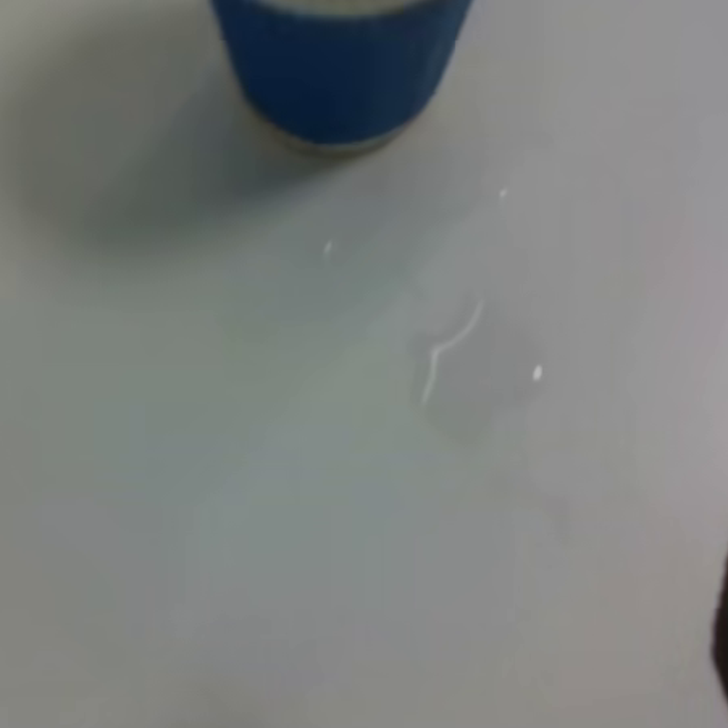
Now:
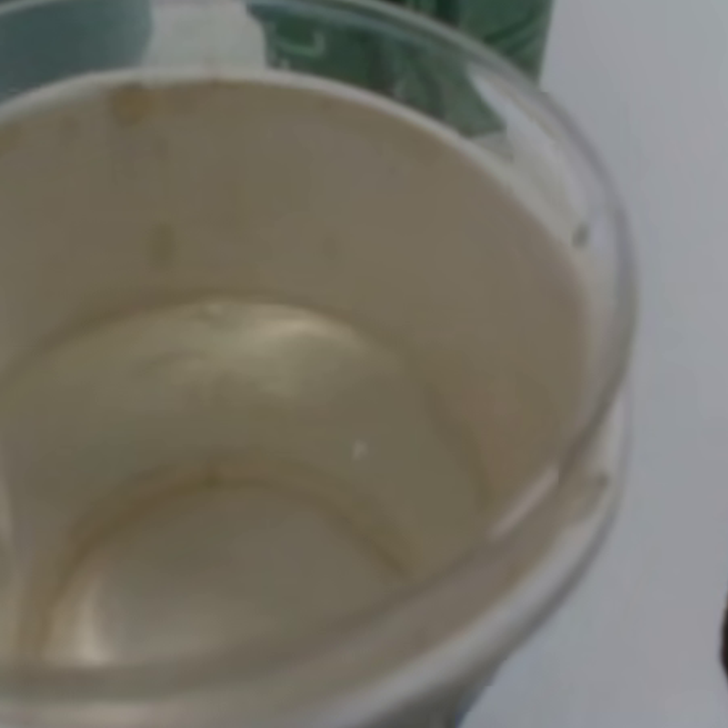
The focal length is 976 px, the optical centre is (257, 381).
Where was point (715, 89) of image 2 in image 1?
out of view
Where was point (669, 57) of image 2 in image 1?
out of view
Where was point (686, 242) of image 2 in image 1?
out of view
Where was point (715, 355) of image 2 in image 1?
out of view
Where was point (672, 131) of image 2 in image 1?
out of view
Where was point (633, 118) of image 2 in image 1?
out of view
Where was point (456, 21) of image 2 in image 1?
out of view
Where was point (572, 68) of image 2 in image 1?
out of view
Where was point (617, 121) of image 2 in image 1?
out of view
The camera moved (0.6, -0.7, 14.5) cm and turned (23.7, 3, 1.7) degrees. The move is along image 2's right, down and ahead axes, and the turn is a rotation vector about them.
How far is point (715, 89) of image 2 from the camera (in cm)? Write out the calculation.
Match in image 1: out of view, so can't triangulate
Depth ≈ 24.0 cm
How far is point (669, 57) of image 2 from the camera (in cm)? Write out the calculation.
Match in image 1: out of view, so can't triangulate
Depth ≈ 24.7 cm
